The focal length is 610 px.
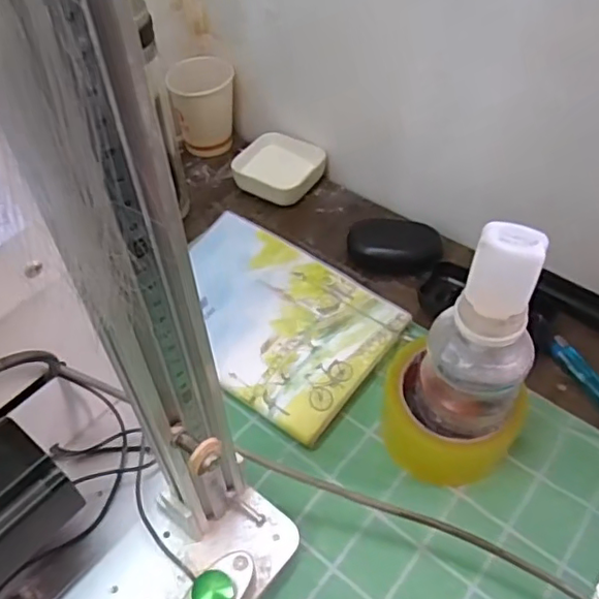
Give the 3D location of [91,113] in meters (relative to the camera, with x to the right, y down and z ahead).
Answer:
(-0.058, -0.052, 0.168)

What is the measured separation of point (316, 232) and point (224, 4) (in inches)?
9.86

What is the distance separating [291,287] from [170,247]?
0.303m

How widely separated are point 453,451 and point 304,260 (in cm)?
21.1

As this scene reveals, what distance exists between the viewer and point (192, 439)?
0.983ft

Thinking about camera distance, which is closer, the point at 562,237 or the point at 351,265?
the point at 562,237

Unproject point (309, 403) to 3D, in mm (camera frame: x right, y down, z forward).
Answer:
(7, 79, 458)

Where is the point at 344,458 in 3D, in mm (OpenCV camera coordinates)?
(33, 116, 443)

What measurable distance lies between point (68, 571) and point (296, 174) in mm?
410

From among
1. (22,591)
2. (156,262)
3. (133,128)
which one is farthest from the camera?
(22,591)

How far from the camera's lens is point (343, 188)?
0.640 metres

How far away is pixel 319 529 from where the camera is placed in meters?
0.411

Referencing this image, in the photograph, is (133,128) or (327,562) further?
(327,562)

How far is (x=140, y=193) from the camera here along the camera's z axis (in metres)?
0.198

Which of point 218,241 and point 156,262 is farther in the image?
point 218,241

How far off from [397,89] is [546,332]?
0.247 m

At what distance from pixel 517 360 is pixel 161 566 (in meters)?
0.252

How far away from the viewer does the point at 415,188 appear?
58.2 centimetres

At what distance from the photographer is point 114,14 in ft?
0.525

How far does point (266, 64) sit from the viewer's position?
2.042ft

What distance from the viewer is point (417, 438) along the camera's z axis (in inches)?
16.87

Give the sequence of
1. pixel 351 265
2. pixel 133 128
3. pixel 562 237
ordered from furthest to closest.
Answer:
pixel 351 265 → pixel 562 237 → pixel 133 128

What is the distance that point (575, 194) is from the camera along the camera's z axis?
0.486 m
